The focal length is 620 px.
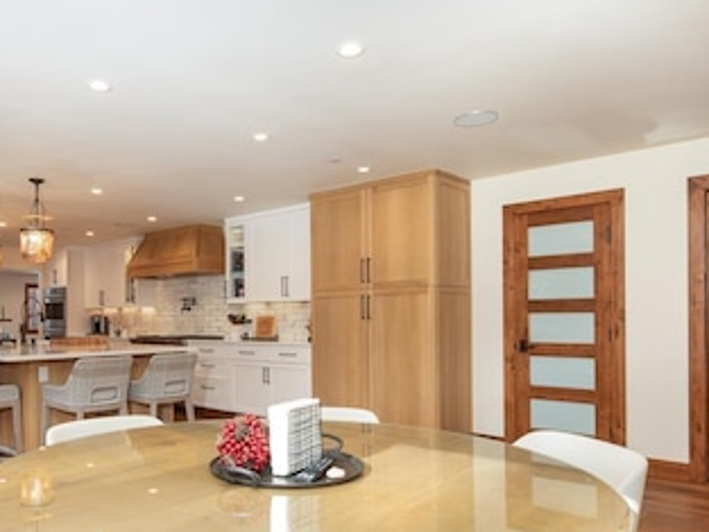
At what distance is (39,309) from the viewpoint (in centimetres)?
931

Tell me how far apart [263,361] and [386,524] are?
18.2 feet

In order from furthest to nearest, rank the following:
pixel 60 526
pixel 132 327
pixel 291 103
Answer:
pixel 132 327 > pixel 291 103 > pixel 60 526

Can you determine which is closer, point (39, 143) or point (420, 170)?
point (39, 143)

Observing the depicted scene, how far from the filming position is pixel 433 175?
5.15 metres

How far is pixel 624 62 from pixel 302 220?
379 centimetres

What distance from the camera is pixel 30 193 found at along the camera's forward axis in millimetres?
5400

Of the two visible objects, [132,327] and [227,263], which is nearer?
[227,263]

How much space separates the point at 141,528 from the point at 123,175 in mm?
4328

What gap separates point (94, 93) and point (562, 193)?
11.8 feet

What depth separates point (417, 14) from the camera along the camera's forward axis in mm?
2594

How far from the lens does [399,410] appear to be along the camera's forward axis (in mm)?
5243

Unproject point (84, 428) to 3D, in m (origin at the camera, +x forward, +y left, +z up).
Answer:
(2.02, 0.96, -0.58)

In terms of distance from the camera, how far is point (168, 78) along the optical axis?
9.99ft

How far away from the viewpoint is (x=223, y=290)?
774 centimetres

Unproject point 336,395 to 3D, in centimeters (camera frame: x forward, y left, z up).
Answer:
(570, 20, -121)

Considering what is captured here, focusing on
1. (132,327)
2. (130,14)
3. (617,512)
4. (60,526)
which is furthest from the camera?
(132,327)

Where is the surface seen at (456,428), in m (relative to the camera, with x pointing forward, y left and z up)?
(5.29, -0.81, -1.38)

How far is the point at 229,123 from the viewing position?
12.4ft

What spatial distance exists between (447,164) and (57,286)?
7.03m

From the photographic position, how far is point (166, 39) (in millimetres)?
2645

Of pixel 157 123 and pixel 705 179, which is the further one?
pixel 705 179

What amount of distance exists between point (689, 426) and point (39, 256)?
4.96 m
